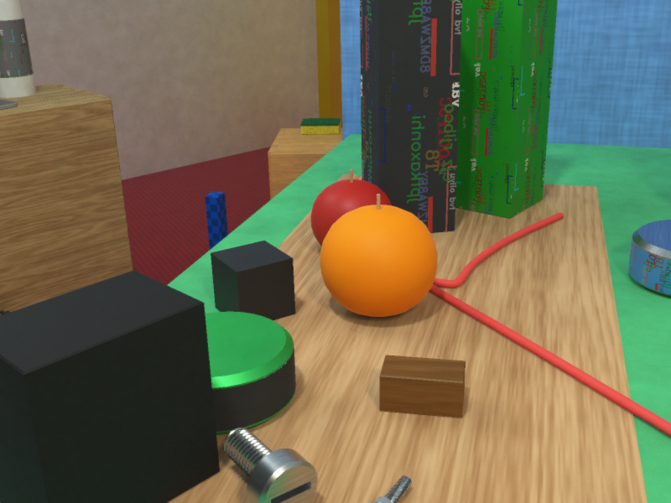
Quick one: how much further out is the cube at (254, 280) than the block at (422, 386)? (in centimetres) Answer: 10.0cm
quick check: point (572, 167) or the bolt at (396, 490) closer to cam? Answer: The bolt at (396, 490)
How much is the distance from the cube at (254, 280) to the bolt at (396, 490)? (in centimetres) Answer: 20.3cm
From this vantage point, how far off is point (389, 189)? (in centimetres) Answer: 66.9cm
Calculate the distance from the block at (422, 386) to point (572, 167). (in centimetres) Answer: 53.3cm
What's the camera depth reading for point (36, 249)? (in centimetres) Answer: 153.2cm
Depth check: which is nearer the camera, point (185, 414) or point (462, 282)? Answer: Point (185, 414)
